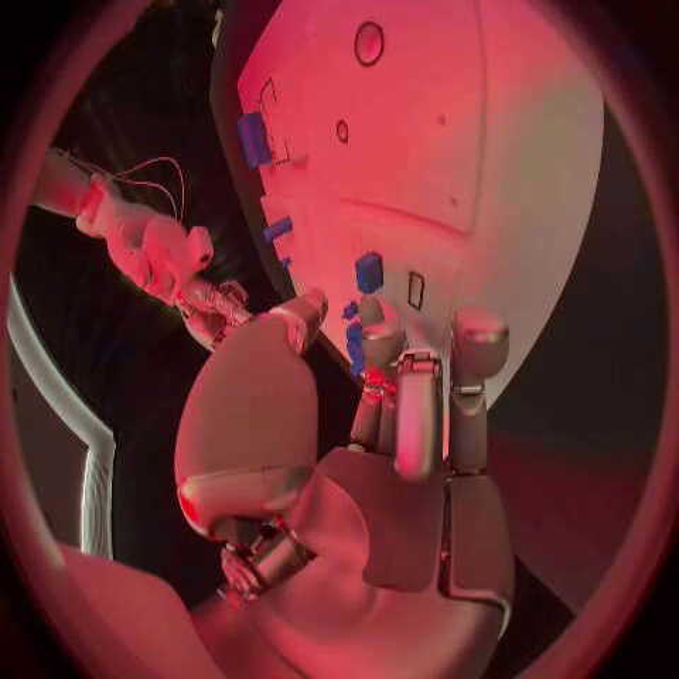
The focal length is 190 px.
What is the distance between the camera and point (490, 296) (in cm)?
9.1

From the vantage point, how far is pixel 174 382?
92.0cm

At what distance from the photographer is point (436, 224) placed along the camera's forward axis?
0.10 metres

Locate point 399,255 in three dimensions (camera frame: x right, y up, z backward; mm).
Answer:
(41, 49, -132)

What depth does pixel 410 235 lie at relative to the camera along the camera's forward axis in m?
0.12

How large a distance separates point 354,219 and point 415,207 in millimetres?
63

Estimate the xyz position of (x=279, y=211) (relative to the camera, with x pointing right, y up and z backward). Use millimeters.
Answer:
(-97, 158, -261)

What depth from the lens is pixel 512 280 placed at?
0.248ft

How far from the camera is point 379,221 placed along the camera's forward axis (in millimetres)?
130

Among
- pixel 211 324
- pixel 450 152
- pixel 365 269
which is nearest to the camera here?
pixel 450 152

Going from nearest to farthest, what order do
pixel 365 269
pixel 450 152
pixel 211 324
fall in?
1. pixel 450 152
2. pixel 365 269
3. pixel 211 324

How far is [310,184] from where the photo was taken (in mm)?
172

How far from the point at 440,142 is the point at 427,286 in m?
0.07

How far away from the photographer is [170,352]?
102.1cm

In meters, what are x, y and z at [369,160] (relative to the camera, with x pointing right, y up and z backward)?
(0.017, 0.095, -0.106)

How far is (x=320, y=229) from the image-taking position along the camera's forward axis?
0.20 metres

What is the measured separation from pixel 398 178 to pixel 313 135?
0.304 feet

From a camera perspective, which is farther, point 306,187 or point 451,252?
point 306,187

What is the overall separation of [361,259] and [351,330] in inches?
4.28

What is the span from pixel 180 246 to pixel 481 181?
0.35 m

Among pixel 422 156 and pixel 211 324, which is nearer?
pixel 422 156

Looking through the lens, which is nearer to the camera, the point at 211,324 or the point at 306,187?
the point at 306,187

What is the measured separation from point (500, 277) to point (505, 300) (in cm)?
1.1
